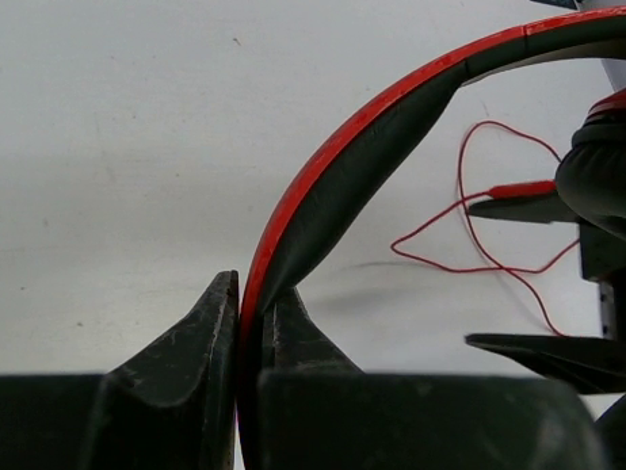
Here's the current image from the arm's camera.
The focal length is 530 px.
How far away from the viewer does the point at x=427, y=237 sit? Answer: 54.8 cm
Camera-to-point at x=164, y=167 range? Answer: 44.5 cm
How far is the point at x=427, y=237 from the point at x=271, y=350? Answer: 47.4 cm
is the point at x=172, y=347 closer than 7 cm to the camera Answer: no
Quick one: the point at x=271, y=350 or the point at x=184, y=398, which is farther out from the camera? Answer: the point at x=271, y=350
